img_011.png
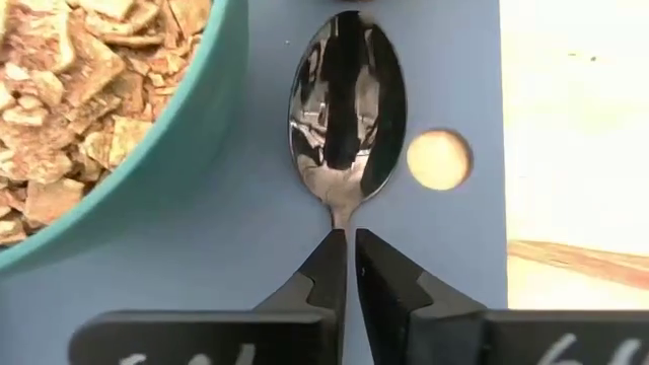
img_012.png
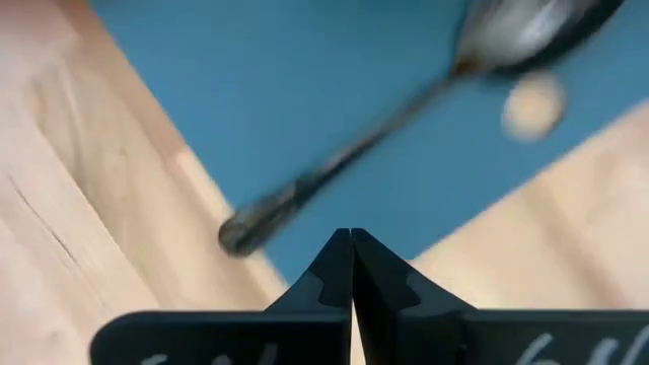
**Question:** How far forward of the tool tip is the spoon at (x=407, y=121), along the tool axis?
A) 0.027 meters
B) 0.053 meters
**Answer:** B

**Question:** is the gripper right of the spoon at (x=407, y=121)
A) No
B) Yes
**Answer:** A

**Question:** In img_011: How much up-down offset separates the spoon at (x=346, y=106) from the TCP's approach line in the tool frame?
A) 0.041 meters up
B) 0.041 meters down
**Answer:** A

